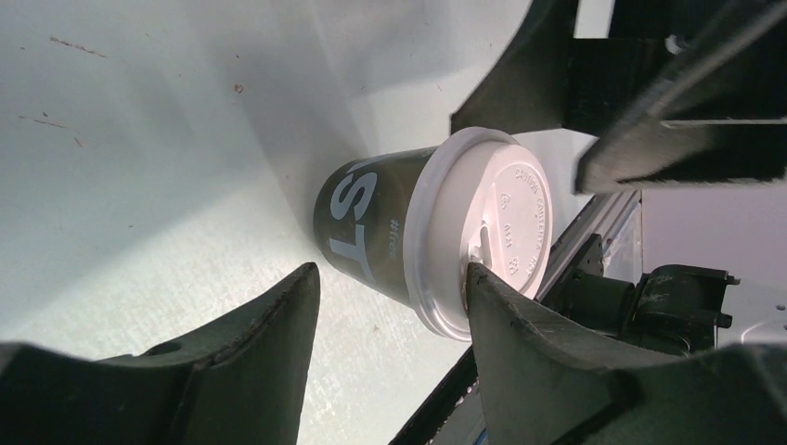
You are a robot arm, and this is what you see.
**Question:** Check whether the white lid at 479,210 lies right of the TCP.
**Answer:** Yes

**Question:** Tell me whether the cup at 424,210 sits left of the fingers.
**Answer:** No

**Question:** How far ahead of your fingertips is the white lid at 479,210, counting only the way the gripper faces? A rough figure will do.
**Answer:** 0.01 m

